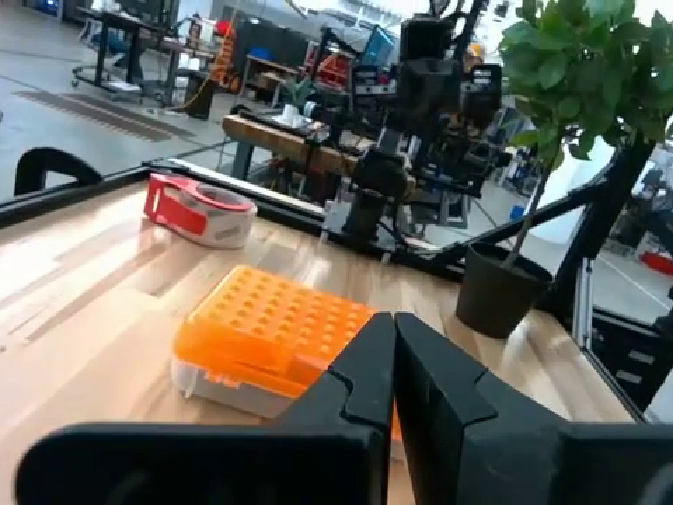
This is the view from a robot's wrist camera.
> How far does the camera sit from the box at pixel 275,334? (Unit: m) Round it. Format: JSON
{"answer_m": 0.3}
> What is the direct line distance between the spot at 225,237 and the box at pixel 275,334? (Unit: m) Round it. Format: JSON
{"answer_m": 0.3}
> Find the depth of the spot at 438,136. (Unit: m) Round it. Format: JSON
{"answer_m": 0.6}
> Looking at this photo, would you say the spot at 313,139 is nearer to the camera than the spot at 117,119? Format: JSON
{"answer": true}
